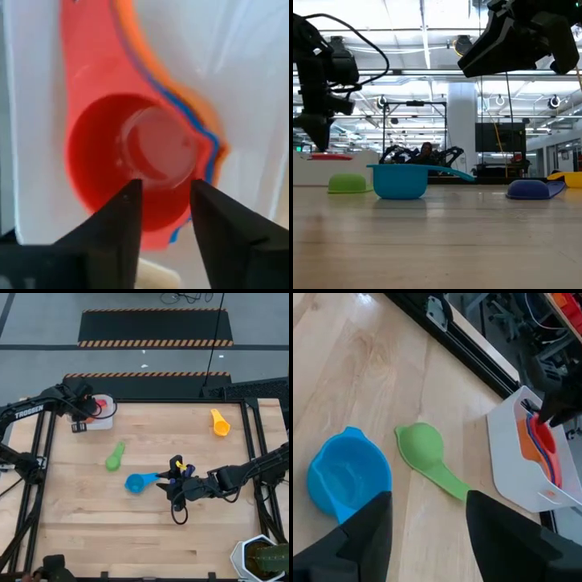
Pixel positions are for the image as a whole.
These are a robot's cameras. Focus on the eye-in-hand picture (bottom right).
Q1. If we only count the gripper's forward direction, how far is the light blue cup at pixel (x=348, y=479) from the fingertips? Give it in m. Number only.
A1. 0.148

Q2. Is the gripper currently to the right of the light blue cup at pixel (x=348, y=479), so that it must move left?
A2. yes

